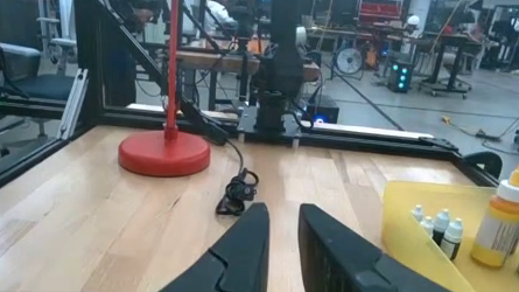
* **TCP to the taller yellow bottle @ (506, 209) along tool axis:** 263 mm.
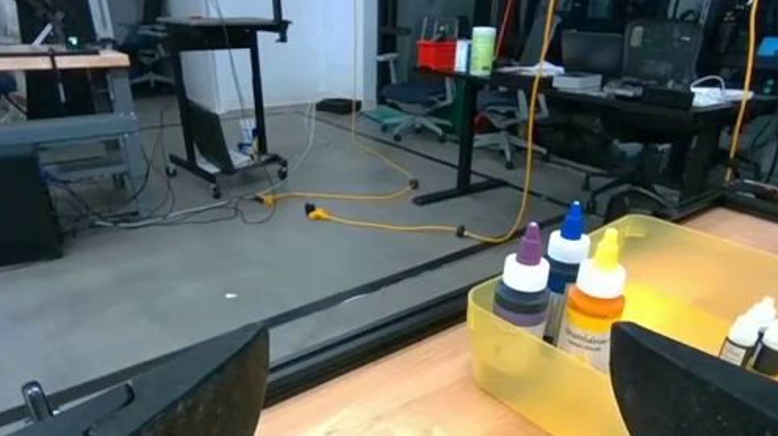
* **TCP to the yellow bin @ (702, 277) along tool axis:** 323 mm.
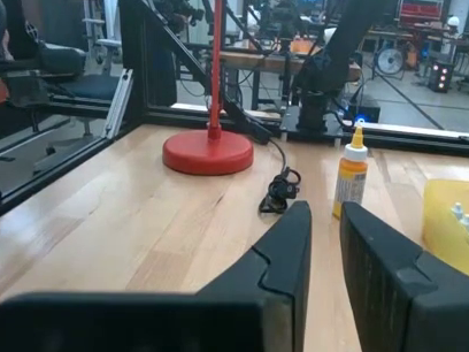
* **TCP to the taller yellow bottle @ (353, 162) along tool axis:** 315 mm.
